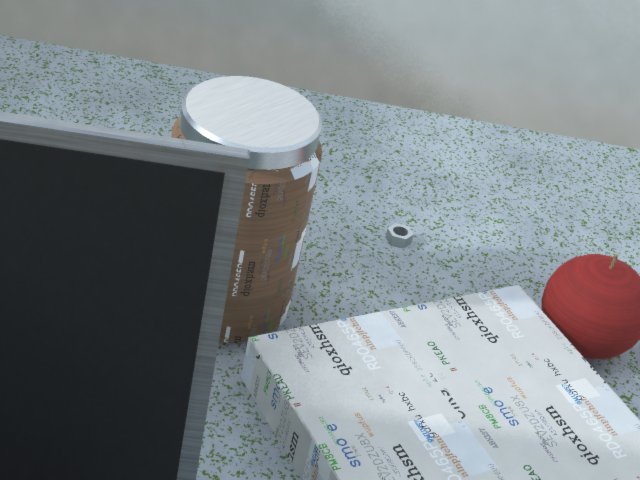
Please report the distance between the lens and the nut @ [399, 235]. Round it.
Roughly 0.85 meters.

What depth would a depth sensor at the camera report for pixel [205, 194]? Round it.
Roughly 0.51 meters.

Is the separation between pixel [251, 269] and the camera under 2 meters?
Yes.

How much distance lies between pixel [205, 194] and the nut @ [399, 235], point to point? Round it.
Best guess: 0.35 meters.

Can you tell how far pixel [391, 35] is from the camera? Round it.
Around 1.06 meters.

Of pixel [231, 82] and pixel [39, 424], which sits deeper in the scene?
The farther one is pixel [231, 82].

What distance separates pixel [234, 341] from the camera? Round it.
The depth is 0.73 meters.

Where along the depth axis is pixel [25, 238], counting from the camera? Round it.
Its depth is about 0.52 meters.

